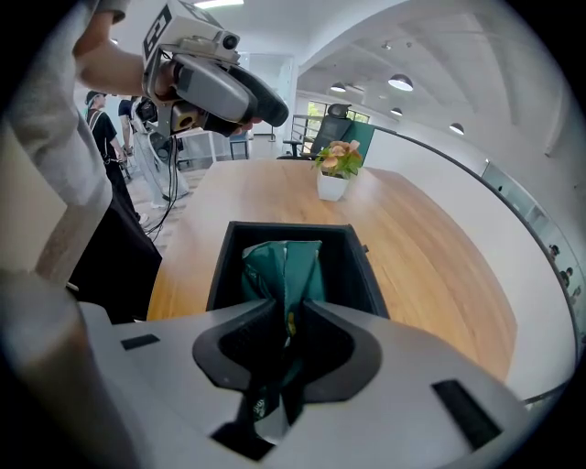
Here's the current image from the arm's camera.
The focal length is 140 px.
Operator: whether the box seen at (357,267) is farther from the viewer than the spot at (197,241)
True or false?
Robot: False
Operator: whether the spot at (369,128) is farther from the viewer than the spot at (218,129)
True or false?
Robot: True
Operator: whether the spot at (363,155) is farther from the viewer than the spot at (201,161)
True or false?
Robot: False
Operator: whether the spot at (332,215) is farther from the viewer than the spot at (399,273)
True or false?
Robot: True
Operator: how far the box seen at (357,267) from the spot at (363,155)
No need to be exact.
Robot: 48 inches
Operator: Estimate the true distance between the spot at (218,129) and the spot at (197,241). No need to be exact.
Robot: 7 inches
